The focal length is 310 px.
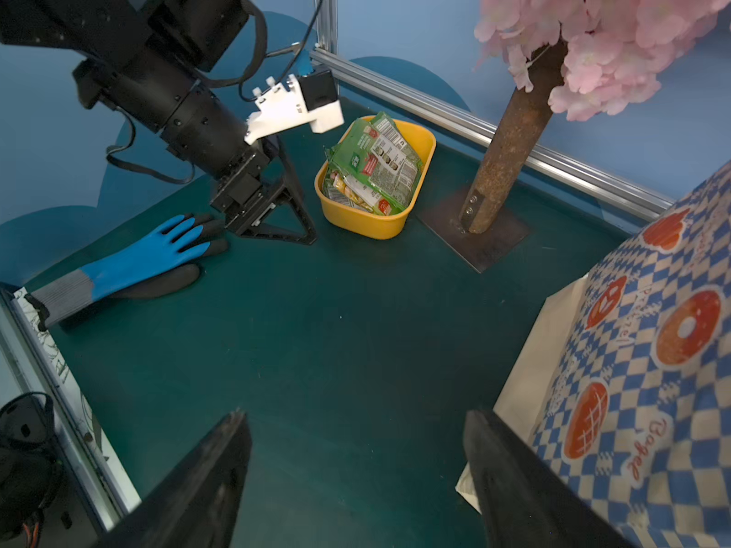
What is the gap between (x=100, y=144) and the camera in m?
0.447

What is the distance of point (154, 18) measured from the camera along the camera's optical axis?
0.205 metres

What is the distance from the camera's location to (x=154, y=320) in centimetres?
42.5

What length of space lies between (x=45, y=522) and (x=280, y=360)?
0.256 m

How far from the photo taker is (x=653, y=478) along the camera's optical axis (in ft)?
0.494

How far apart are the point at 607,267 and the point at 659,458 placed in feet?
0.771

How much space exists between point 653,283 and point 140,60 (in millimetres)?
409

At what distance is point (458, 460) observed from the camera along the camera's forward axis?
0.357m

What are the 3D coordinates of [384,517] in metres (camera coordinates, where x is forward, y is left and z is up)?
(0.326, -0.018, -0.231)

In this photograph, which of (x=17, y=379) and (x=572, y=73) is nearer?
(x=572, y=73)

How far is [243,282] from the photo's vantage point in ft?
1.532

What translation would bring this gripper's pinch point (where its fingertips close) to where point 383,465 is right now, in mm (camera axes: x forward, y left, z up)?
(252, -22, -150)

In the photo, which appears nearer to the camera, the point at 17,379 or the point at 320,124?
the point at 320,124

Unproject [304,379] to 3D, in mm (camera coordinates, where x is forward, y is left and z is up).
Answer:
(393, 78, -124)

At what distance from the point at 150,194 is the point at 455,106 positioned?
0.605 metres

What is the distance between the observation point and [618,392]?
0.198 meters

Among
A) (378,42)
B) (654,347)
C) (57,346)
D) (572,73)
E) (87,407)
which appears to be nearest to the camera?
(654,347)

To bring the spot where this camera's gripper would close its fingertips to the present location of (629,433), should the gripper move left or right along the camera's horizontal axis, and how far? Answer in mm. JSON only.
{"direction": "right", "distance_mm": 146}

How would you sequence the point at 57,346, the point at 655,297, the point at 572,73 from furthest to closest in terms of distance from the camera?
1. the point at 57,346
2. the point at 572,73
3. the point at 655,297

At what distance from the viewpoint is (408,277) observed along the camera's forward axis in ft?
1.599

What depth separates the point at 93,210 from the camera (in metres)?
0.485

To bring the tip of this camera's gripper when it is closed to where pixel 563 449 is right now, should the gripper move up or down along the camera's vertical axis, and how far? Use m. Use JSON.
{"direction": "down", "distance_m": 0.066}

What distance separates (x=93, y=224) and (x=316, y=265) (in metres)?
0.387

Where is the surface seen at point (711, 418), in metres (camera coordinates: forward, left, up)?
(0.136, -0.143, -0.056)

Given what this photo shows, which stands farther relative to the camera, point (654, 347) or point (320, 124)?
point (320, 124)

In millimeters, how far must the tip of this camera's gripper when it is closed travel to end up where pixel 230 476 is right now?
36

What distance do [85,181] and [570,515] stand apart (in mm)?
648
